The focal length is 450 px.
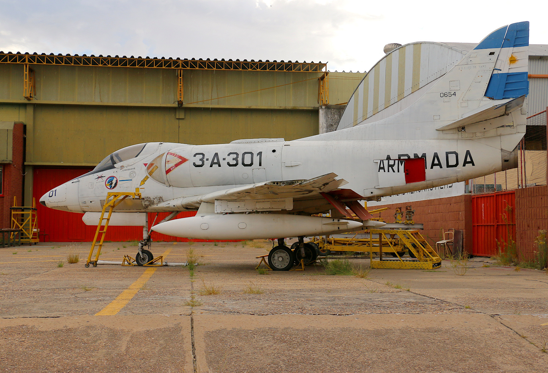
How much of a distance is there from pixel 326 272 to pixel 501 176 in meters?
10.7

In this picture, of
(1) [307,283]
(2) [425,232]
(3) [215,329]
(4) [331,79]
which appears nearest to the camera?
(3) [215,329]

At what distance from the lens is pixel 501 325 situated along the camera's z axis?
4.39 metres

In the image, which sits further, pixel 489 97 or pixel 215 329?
pixel 489 97

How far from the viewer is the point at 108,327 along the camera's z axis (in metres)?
4.26

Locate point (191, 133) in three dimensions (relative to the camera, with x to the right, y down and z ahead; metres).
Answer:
(-5.20, -3.36, 28.00)

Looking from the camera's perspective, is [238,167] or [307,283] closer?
[307,283]

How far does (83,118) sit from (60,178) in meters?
3.96

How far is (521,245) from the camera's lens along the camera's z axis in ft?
40.2

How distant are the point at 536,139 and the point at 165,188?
11006 mm

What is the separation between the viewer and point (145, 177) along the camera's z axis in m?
12.2

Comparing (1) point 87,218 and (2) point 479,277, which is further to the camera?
(1) point 87,218

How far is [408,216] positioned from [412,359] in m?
10.5

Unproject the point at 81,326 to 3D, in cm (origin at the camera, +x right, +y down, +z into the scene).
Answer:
(-183, 134, 429)

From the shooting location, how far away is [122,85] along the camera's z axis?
2802 cm

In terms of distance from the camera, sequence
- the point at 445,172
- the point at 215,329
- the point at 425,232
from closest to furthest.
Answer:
the point at 215,329
the point at 445,172
the point at 425,232

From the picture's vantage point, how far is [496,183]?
51.0ft

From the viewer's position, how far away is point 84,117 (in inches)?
1088

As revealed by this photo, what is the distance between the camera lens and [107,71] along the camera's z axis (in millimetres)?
27950

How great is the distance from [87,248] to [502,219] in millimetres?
18447

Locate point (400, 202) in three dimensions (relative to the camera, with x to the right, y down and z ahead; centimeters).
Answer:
(612, 77, 2142)

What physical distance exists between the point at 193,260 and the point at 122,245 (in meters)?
13.3

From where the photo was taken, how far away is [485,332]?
13.7 feet
